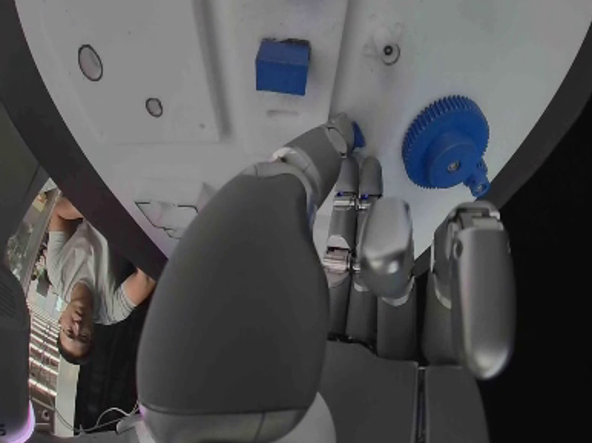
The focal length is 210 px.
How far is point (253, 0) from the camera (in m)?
0.066
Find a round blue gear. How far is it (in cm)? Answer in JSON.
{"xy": [445, 144], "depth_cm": 10.1}
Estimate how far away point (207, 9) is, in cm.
7.1
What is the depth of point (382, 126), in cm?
11.8
